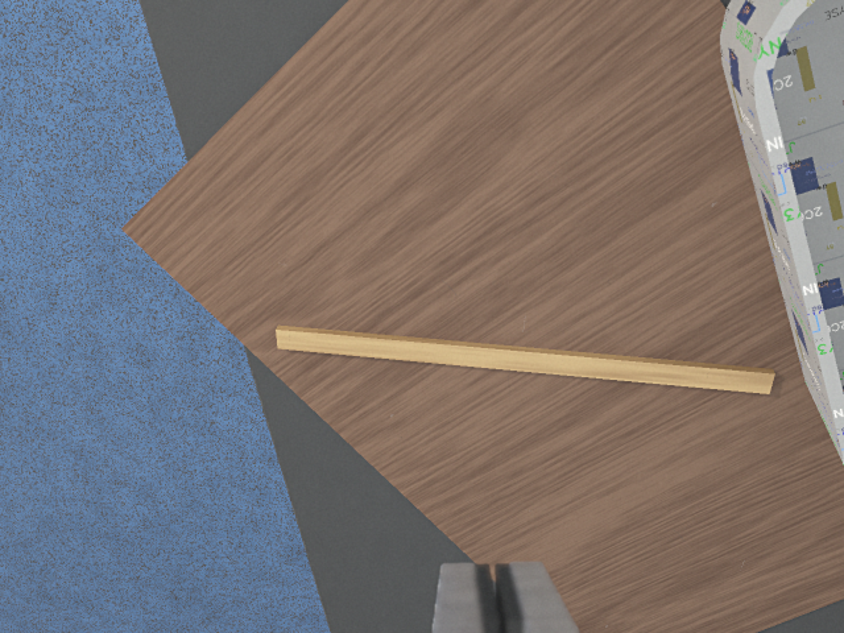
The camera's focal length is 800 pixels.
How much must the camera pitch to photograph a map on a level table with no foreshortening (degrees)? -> 31
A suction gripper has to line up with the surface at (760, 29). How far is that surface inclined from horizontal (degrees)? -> 90
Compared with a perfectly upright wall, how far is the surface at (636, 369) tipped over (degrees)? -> 90
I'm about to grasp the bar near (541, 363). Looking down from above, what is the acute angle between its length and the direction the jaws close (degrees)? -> 2
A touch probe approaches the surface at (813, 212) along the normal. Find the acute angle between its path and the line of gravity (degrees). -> 0
